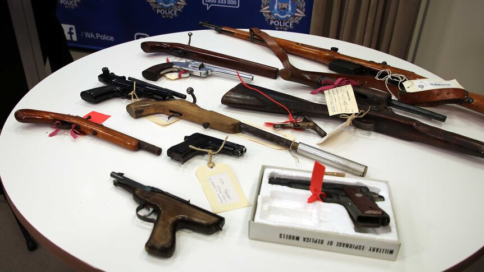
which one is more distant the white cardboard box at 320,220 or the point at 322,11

I think the point at 322,11.

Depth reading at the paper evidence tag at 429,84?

I'd say 1296 mm.

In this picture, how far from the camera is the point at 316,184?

Approximately 977 mm.

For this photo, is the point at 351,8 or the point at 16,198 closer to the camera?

That would be the point at 16,198.

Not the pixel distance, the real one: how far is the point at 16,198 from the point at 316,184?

It's about 561 mm.

